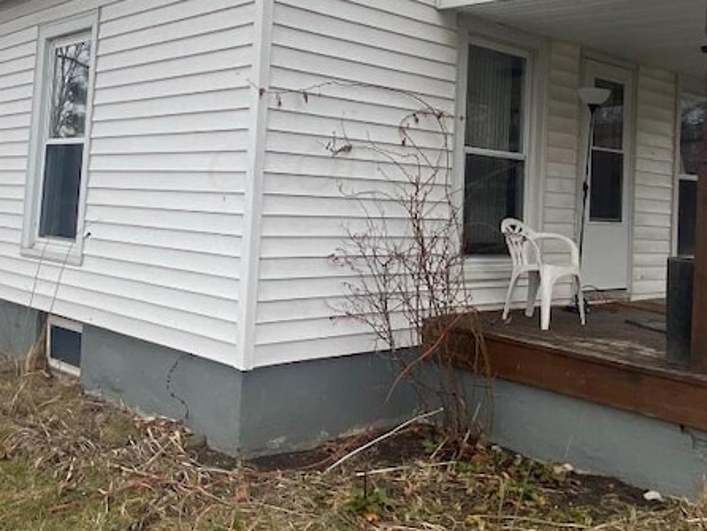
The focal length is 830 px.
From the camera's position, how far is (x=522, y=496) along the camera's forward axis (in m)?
4.38

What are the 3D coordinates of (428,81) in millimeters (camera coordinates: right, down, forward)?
(500, -1217, 5345)

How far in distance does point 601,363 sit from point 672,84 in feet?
12.7

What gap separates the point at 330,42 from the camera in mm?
4828

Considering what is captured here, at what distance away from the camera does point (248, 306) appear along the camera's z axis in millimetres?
4593

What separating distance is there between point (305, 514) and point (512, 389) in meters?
1.64

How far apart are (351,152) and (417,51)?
0.87m

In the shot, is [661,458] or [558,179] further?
[558,179]

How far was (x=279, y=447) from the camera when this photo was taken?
15.9ft

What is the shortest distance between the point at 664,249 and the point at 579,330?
2529 mm

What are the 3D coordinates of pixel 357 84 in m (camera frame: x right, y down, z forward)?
(0.03, -1.12, 4.99)

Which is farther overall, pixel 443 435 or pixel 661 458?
pixel 443 435

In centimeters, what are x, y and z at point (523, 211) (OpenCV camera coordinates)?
(125, -41, 606)

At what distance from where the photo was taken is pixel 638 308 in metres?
6.73

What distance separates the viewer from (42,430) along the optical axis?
5225mm

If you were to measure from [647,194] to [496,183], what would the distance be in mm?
1990

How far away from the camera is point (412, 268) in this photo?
5.25 metres

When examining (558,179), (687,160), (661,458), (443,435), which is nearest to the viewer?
(661,458)

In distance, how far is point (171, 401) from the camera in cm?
528

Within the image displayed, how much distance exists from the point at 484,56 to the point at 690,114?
3.04 m

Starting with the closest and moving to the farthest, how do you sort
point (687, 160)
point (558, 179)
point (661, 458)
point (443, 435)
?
point (661, 458)
point (443, 435)
point (558, 179)
point (687, 160)

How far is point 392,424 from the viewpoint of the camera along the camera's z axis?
5383 millimetres

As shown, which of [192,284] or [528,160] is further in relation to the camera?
[528,160]
